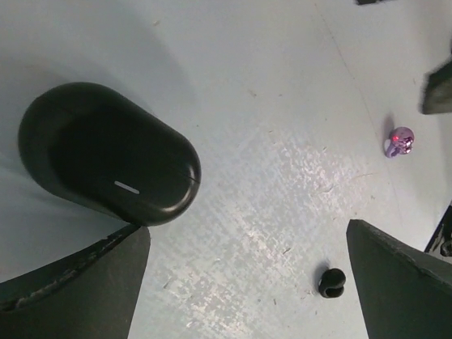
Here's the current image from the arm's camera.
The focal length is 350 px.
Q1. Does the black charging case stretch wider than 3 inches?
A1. no

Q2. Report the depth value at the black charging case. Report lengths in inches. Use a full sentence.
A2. The range from the camera to the black charging case is 4 inches.

